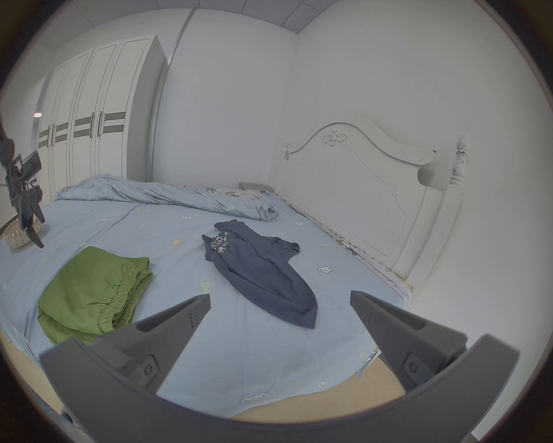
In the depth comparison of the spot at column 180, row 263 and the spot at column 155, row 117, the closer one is the spot at column 180, row 263.
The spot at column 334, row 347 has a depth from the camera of 23.1 cm.
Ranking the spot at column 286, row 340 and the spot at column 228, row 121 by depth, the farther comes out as the spot at column 228, row 121.
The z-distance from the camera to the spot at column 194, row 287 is 31.2 cm.
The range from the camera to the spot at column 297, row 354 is 21.4 cm.
